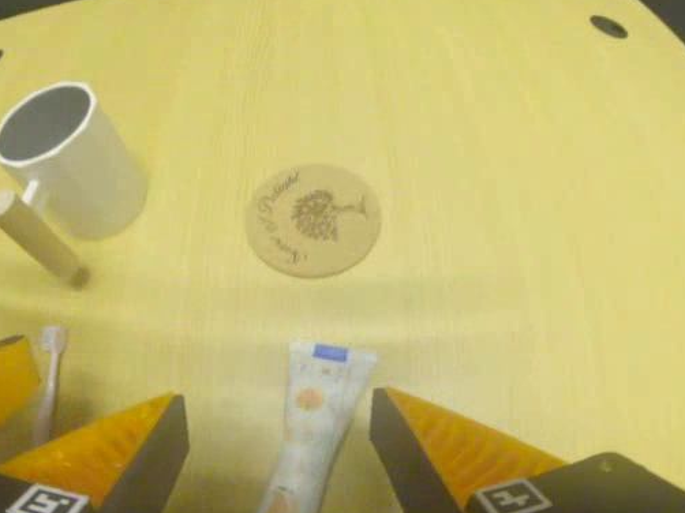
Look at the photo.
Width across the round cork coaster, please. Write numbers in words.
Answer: ten centimetres
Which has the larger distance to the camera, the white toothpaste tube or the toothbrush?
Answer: the toothbrush
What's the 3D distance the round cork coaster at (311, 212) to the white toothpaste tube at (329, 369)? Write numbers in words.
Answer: thirteen centimetres
